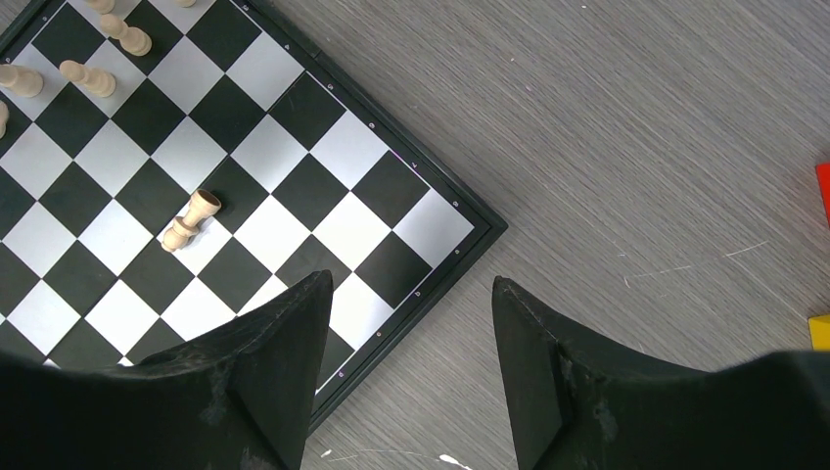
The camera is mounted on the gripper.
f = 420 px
Of the toppled pawn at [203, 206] and the dozen pale beige wooden chessmen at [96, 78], the object closer to the gripper's fingertips is the toppled pawn.
The board at [234, 117] sits, compared with the dozen pale beige wooden chessmen, to the right in the photo.
the on-screen vertical direction for getting the toppled pawn to the board at [234, 117] is up
